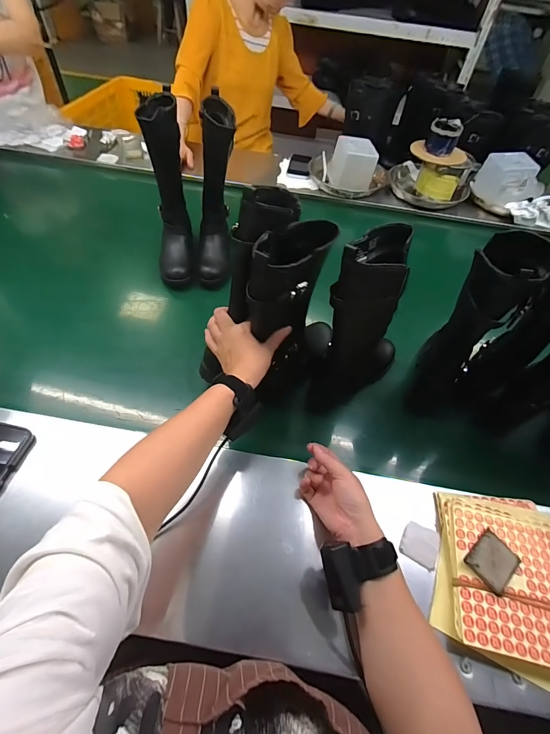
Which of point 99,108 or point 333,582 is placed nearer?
point 333,582

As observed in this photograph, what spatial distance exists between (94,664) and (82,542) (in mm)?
81

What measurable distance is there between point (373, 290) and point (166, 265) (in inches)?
21.56

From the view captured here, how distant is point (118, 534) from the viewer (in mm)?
292

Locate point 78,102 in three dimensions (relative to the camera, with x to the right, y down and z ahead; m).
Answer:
(-0.892, -1.200, 1.534)

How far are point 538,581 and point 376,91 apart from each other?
1.36 m

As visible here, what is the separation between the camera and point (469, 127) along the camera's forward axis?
1.15 metres

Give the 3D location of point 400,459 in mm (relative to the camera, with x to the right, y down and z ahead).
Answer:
(334, 248, 902)

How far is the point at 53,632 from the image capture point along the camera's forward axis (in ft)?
0.70

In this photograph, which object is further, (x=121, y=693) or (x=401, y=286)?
(x=401, y=286)

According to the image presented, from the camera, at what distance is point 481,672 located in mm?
404

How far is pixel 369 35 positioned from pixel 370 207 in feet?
4.37

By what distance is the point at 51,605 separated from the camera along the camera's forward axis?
0.741 ft

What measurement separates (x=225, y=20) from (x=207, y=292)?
0.98 m

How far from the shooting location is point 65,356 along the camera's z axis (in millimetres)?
1932

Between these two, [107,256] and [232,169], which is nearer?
[232,169]

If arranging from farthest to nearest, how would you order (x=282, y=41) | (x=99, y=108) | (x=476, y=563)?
(x=99, y=108), (x=282, y=41), (x=476, y=563)

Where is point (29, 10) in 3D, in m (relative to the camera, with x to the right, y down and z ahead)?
(-0.722, -1.046, 0.992)

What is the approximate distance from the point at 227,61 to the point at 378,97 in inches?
21.00

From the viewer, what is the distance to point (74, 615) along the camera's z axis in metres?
0.23

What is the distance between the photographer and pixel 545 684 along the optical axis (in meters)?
0.40

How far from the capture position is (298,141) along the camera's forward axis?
2.14 m

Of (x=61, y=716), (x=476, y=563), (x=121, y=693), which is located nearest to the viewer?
(x=61, y=716)
